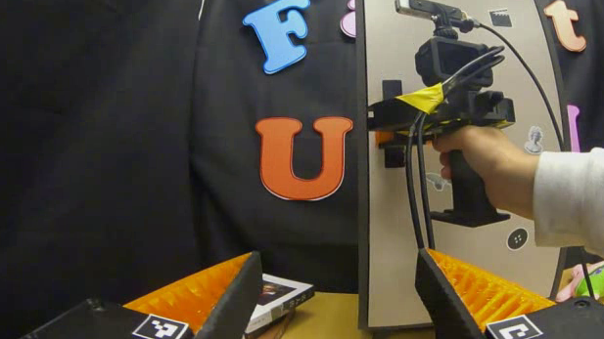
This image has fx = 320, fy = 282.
depth reading for the spot at (365, 140): 48.2 cm
the spot at (460, 102) z-depth: 28.7 cm
depth reading for the spot at (554, 288): 42.1 cm
point-to-point distance the spot at (460, 102)–the spot at (554, 288): 49.7 cm
distance from camera to the spot at (123, 41): 77.2 cm
the spot at (387, 235) vs the spot at (161, 214) nearer: the spot at (387, 235)
